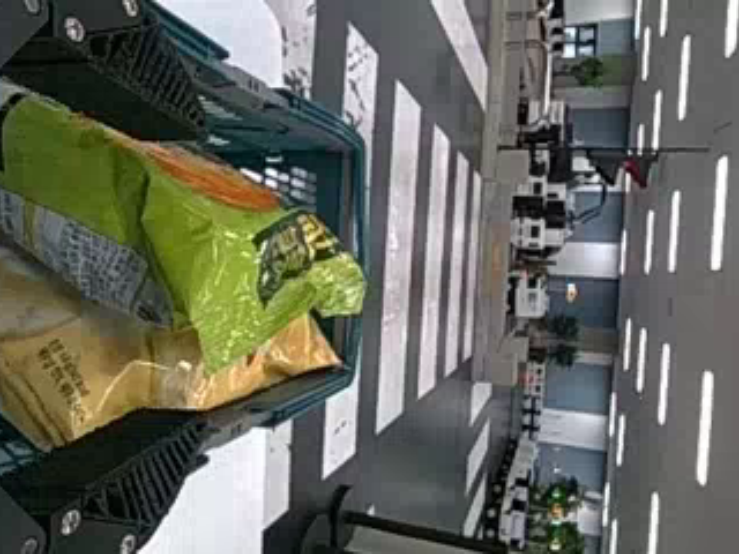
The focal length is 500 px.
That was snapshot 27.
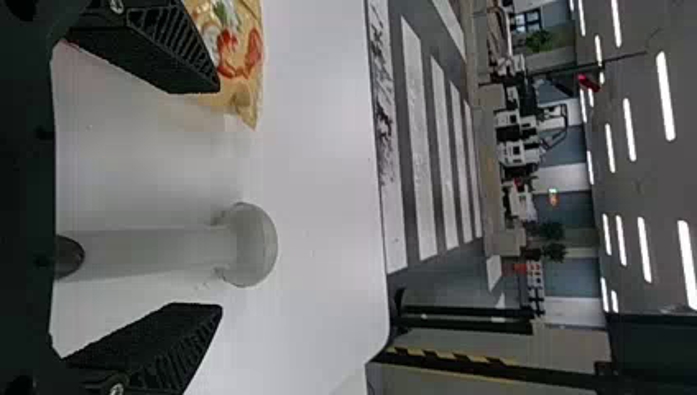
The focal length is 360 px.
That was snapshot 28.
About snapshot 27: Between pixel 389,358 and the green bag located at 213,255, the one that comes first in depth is the green bag located at 213,255.
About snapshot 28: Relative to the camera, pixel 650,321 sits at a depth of 4 feet.
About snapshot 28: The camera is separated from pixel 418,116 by 11 feet.
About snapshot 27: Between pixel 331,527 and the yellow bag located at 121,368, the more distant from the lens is pixel 331,527.
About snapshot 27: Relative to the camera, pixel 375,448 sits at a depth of 10 feet.
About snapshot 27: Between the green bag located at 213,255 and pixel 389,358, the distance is 11 feet.
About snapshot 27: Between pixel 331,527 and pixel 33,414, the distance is 9 feet.
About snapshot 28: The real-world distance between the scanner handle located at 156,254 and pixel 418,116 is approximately 11 feet.
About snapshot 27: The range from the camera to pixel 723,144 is 17 feet.
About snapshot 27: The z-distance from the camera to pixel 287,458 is 7 feet.
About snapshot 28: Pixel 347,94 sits 2 feet from the camera.
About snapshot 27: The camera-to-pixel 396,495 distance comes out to 12 feet.
